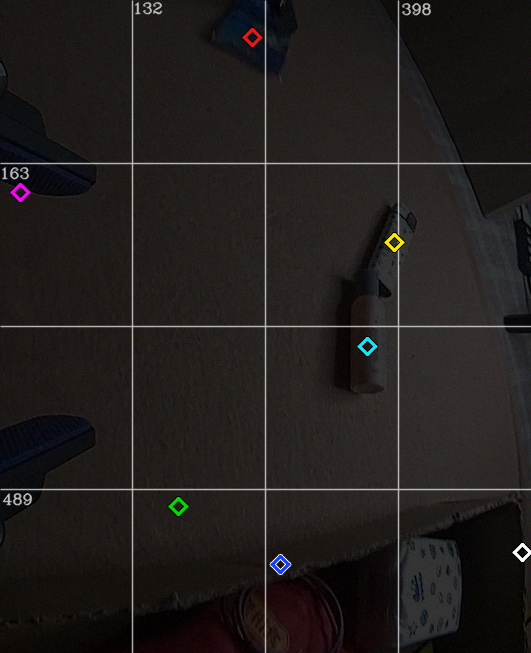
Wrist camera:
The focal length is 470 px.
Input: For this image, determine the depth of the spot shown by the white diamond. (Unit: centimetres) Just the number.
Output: 21.4
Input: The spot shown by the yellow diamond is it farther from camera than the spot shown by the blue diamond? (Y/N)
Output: Y
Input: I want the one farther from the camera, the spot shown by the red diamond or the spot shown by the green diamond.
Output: spot shown by the red diamond
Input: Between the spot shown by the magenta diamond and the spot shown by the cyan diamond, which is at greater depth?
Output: spot shown by the cyan diamond
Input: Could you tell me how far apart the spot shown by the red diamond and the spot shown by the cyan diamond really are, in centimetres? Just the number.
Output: 24.8
